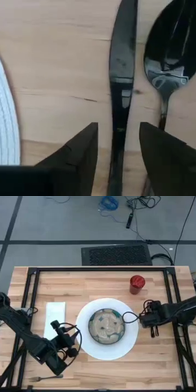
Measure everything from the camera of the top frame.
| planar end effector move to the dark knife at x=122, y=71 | 0.6 cm to the right, 2.7 cm up |
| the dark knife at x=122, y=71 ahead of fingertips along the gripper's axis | 4.4 cm |
